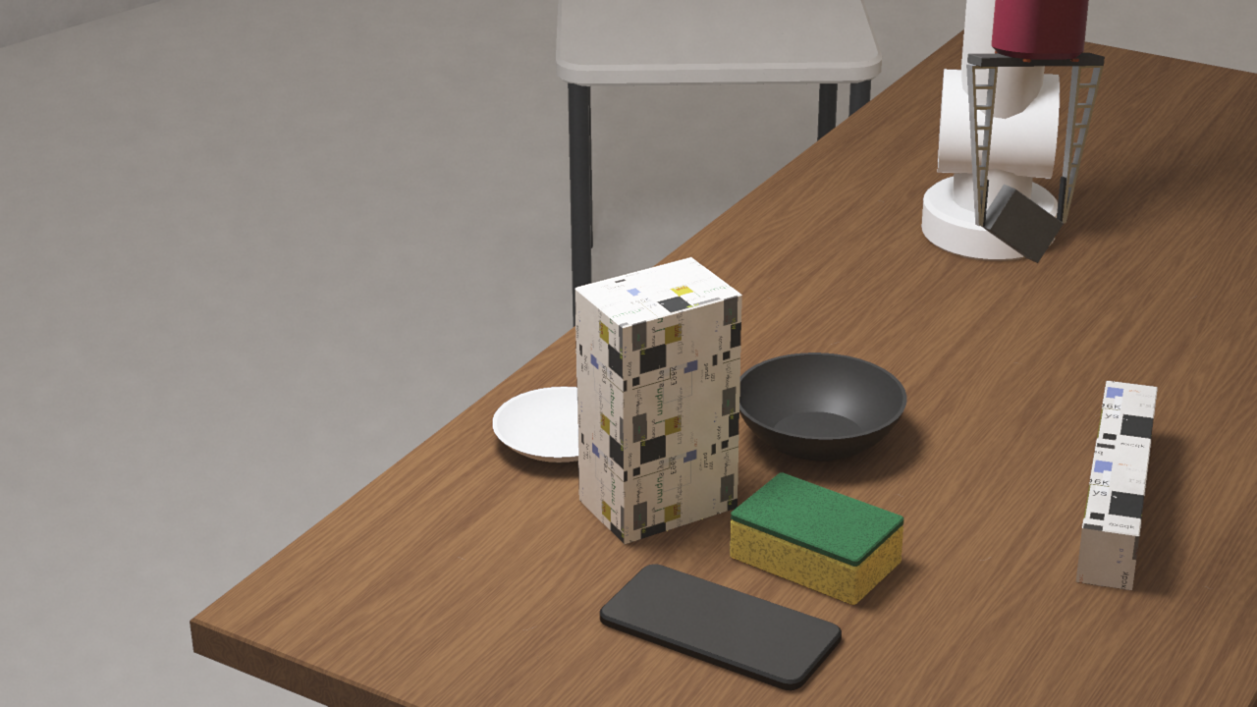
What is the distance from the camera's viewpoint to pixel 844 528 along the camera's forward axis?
4.653ft

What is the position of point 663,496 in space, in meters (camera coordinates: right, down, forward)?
(0.024, 0.100, 1.468)

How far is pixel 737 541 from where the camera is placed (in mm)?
1442

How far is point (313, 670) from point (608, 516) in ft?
0.803

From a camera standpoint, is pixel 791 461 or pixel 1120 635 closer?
pixel 1120 635

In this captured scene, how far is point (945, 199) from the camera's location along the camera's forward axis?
6.180 ft

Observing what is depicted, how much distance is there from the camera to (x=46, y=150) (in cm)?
372.0

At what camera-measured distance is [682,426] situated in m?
1.449

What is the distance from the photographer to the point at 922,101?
7.147 ft

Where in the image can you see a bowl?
(541,424)

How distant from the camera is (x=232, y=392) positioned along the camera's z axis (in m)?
2.968

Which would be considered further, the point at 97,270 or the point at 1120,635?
the point at 97,270

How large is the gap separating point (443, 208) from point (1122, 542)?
2.221m

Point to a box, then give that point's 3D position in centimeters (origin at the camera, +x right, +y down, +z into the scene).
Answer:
(658,398), at (2.0, 3.0, 142.8)

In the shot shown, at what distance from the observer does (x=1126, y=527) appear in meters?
1.404

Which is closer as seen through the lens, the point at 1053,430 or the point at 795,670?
the point at 795,670

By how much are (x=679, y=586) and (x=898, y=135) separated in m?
0.817

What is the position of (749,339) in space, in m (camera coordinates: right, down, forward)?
(0.100, -0.012, 1.731)

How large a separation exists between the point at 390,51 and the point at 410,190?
0.662 metres
